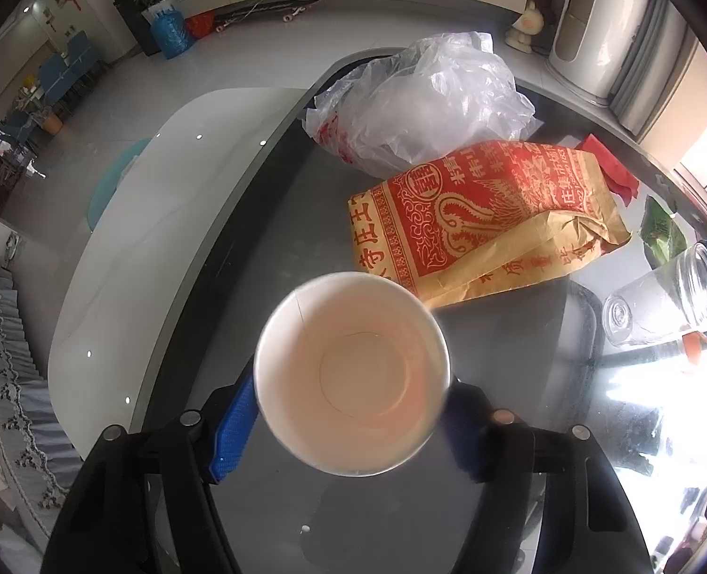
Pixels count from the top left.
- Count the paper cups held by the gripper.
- one paper cup
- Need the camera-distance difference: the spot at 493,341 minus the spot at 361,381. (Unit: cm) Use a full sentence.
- Measured from the camera, the spot at 493,341 sits behind the spot at 361,381 by 9.2 cm.
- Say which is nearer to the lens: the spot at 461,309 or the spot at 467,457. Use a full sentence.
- Between the spot at 461,309 and the spot at 467,457, the one closer to the camera is the spot at 467,457.
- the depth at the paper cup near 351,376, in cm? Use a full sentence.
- From where the picture was taken, the paper cup near 351,376 is about 11.2 cm away.
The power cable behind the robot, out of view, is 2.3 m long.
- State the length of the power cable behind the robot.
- 2.3 m
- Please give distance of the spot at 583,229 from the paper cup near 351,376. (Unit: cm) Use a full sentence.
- distance from the spot at 583,229 to the paper cup near 351,376 is roughly 16.1 cm
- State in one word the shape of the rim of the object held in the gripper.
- round
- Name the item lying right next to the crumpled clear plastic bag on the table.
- the red and tan printed bag
